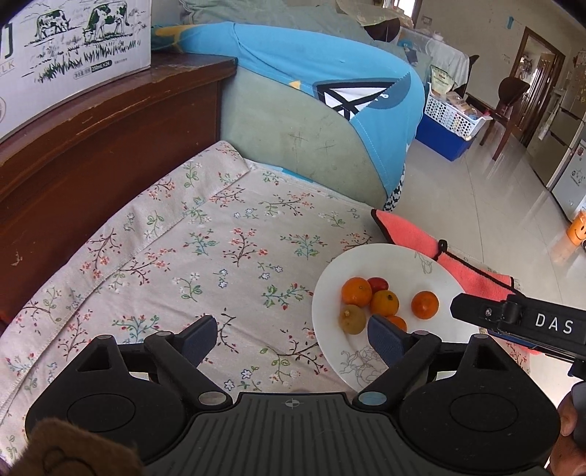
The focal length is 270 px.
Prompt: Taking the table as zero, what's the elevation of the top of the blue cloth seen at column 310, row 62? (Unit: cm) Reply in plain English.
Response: It reaches 22.9 centimeters.

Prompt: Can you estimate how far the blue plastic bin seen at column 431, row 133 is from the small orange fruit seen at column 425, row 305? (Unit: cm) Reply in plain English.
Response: roughly 162.3 centimeters

